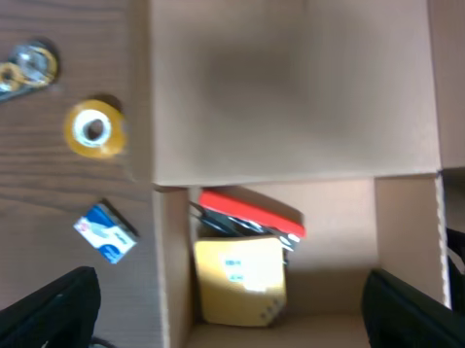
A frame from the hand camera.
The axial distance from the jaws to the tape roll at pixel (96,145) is 21 centimeters.
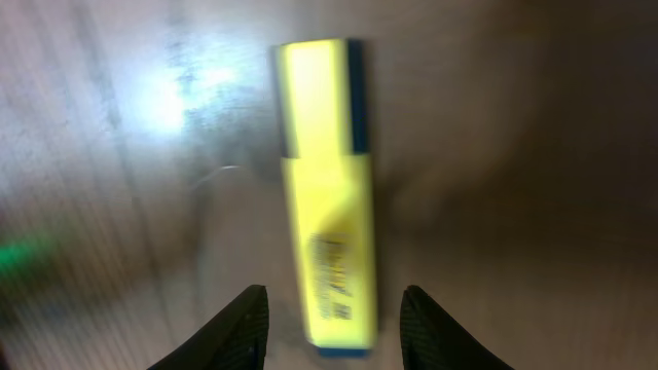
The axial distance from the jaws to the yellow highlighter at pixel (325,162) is 2 centimeters.
